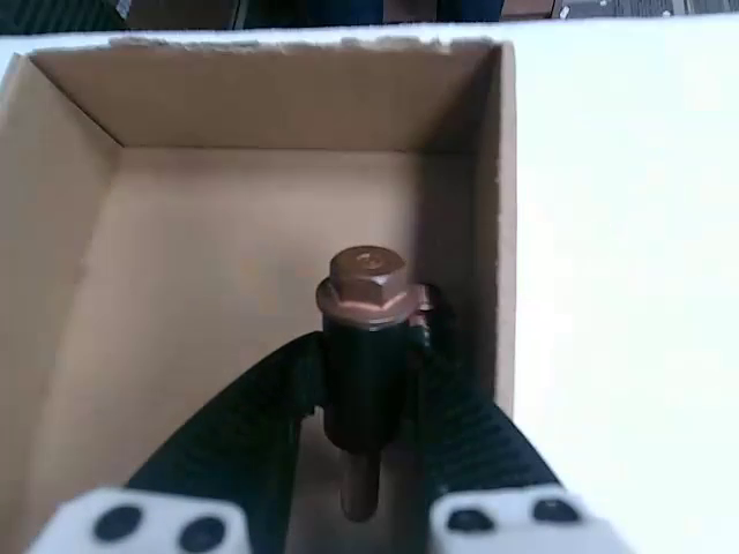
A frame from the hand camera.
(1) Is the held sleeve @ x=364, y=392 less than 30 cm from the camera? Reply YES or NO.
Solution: YES
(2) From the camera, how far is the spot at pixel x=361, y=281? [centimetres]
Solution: About 11.2 cm
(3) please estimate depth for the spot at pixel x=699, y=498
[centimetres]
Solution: About 14.4 cm
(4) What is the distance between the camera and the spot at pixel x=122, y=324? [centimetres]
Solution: About 18.7 cm
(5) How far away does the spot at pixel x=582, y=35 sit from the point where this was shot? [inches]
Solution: About 8.2 in
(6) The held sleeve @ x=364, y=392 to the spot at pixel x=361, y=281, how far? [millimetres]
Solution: About 28 mm
